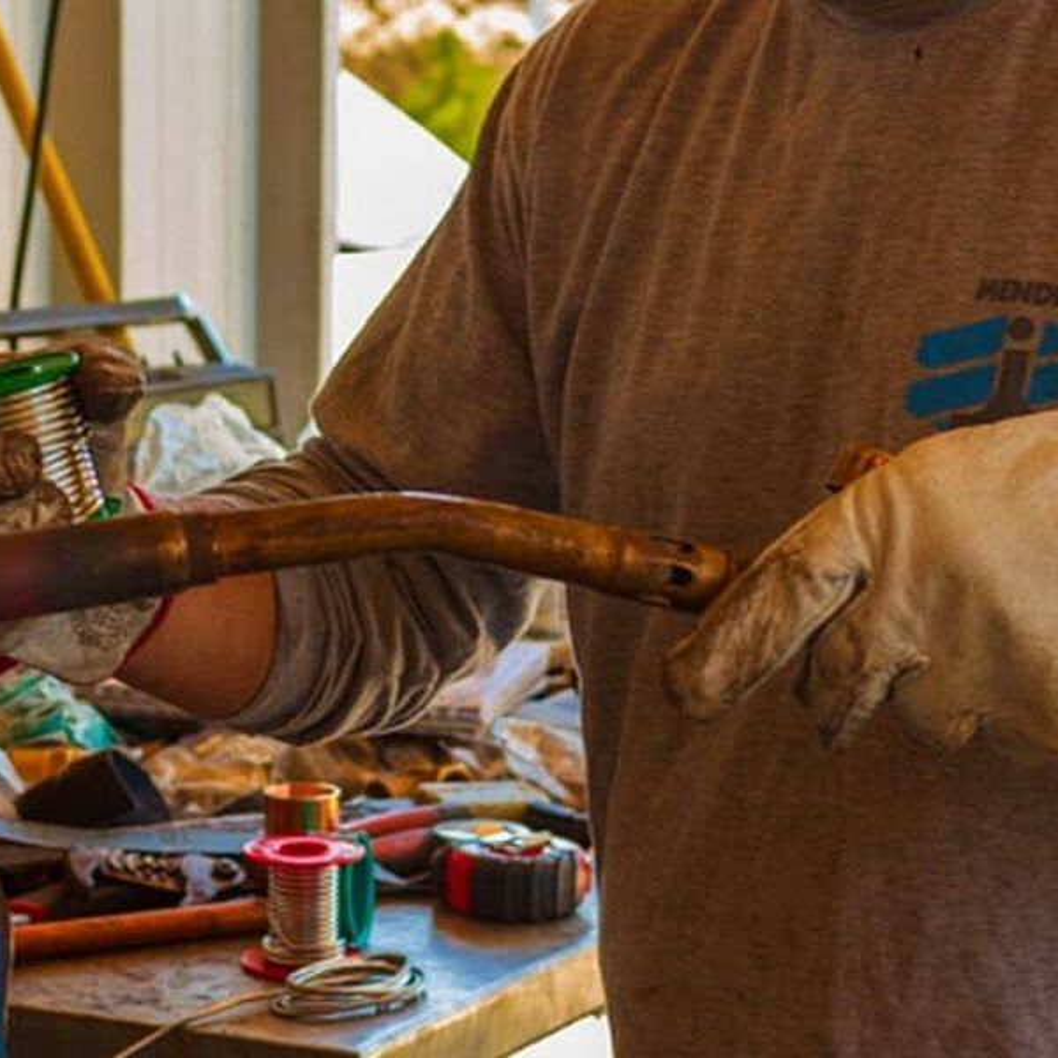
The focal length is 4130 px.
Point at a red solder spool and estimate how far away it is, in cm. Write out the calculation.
Position in the image: (298, 901)
Edge pixels: (283, 979), (312, 834)
Size in pixels = sqrt((312 - 283)^2 + (979 - 834)^2) = 148 px
Physical size: about 6.2 cm
Depth = focal length * physical size / size in pixels = 4130 * 6.2 / 148 = 173.0 cm
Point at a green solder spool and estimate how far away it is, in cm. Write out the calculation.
Position in the image: (46, 422)
Edge pixels: (6, 362), (106, 517)
Size in pixels = sqrt((106 - 6)^2 + (517 - 362)^2) = 184 px
Physical size: about 6.3 cm
Depth = focal length * physical size / size in pixels = 4130 * 6.3 / 184 = 141.4 cm
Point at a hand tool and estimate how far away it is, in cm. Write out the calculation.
Position in the image: (136, 930)
Edge pixels: (13, 946), (265, 914)
Size in pixels = sqrt((265 - 13)^2 + (946 - 914)^2) = 254 px
Physical size: about 10.8 cm
Depth = focal length * physical size / size in pixels = 4130 * 10.8 / 254 = 175.6 cm
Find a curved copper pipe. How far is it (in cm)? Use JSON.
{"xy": [302, 542], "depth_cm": 128.7}
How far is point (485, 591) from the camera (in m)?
1.609
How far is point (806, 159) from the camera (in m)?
1.471
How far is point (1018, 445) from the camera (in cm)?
128.8
